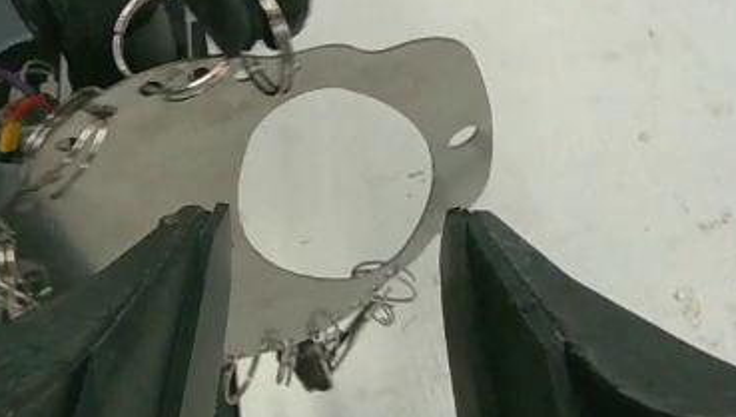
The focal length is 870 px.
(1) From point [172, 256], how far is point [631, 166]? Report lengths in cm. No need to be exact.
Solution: 40 centimeters
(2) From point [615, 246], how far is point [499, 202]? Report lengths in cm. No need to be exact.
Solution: 6 centimeters
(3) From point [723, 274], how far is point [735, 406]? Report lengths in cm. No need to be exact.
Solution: 41 centimeters
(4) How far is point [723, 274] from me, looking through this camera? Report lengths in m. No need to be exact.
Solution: 0.45 meters
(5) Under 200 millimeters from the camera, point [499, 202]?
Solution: no
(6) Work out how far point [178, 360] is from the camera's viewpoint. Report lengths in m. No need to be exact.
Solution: 0.12 meters
